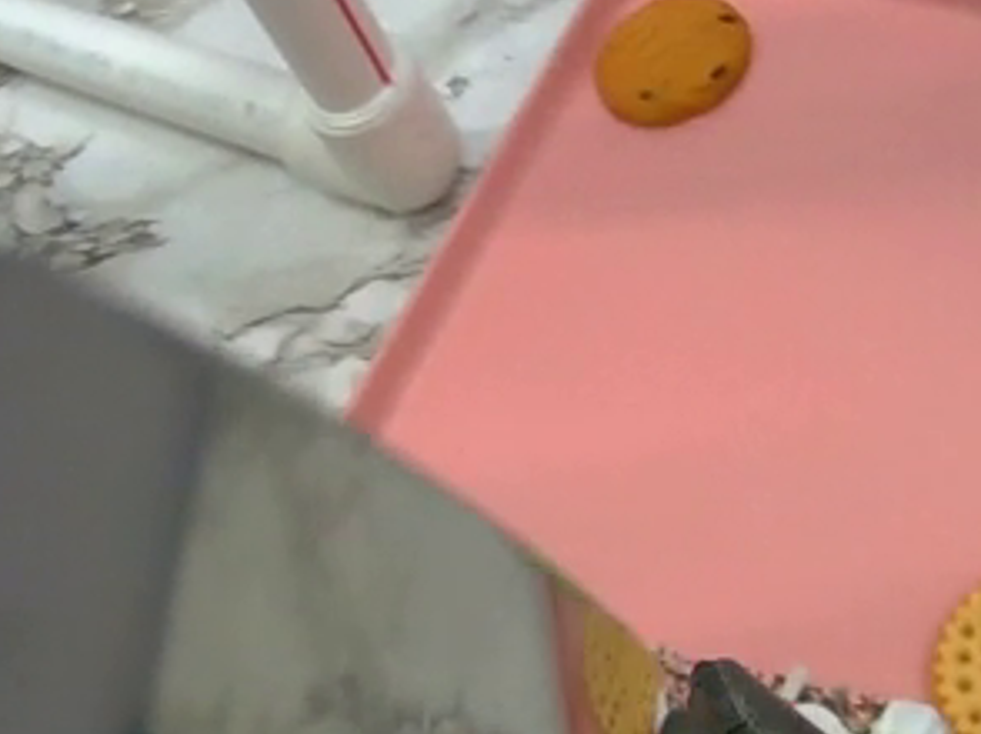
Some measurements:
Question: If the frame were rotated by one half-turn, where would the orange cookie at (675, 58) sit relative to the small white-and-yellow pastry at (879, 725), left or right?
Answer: right

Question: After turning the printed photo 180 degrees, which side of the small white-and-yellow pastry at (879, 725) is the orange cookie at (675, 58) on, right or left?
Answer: right

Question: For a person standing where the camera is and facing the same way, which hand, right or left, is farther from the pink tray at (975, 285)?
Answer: left

